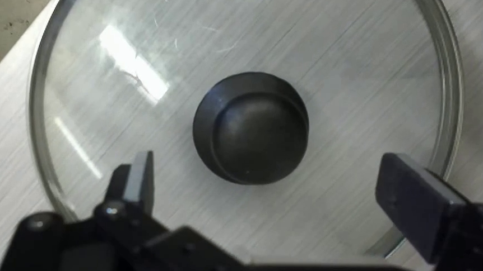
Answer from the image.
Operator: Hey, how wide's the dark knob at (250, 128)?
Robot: 5.5 cm
